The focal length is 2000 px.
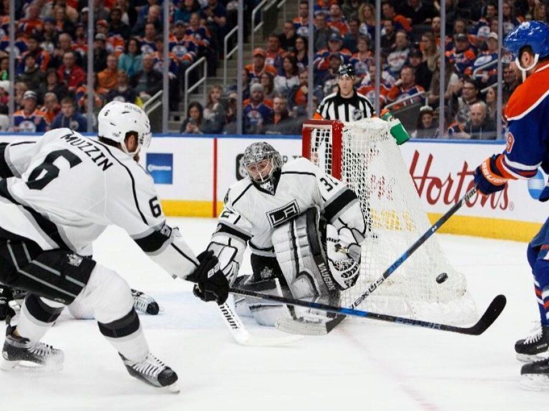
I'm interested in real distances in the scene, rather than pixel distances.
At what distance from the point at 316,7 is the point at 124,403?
11047 millimetres

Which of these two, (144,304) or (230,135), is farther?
(230,135)

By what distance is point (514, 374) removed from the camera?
7.07 m

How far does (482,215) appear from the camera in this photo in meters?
14.9

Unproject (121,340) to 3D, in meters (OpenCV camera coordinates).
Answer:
(-0.49, 0.43, 6.38)

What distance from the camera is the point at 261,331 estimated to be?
8517 mm

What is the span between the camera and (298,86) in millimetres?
17092

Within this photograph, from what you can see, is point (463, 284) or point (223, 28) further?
point (223, 28)

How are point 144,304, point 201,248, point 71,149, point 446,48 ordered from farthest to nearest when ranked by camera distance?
point 446,48
point 201,248
point 144,304
point 71,149

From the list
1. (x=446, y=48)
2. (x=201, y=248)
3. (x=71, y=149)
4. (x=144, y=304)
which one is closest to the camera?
(x=71, y=149)

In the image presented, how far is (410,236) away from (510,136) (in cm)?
294

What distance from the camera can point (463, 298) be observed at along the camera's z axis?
915 centimetres

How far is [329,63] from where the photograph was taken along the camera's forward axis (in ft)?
55.7

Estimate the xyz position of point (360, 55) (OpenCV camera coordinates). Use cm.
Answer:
(73, -127, 1698)

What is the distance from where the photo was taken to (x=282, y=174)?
8.81m

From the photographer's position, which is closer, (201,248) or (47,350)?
(47,350)

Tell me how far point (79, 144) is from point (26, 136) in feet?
37.3

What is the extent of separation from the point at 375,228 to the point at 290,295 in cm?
103

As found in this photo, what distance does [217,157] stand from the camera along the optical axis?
56.0 ft

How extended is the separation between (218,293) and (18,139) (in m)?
11.4

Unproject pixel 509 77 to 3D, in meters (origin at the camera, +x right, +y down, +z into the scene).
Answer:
(1.83, -1.00, 15.64)

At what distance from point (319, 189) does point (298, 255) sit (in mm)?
381

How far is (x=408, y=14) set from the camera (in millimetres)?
16684
